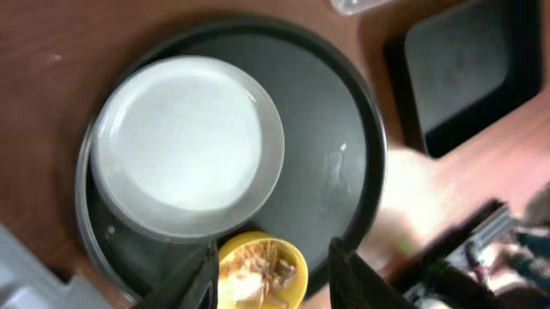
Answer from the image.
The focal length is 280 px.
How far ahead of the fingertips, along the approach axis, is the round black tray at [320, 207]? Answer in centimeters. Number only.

24.0

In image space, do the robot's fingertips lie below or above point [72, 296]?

above

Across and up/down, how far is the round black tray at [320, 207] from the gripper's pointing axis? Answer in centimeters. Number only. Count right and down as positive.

(+6.1, +15.9)

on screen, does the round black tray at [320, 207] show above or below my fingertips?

above

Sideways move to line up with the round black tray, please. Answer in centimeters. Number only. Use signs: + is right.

+6.1

